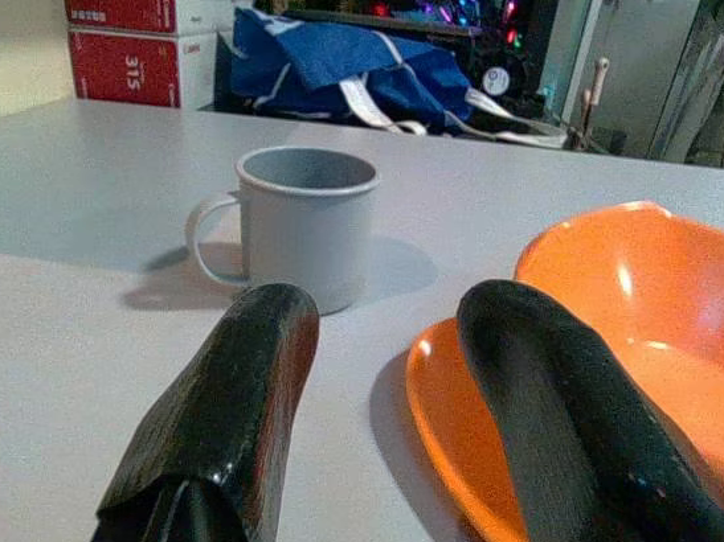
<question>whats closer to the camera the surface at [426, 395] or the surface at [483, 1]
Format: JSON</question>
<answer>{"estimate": "surface at [426, 395]"}</answer>
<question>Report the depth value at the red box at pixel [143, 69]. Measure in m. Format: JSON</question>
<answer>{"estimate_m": 0.702}</answer>
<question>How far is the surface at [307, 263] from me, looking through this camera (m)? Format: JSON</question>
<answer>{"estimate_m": 0.289}</answer>
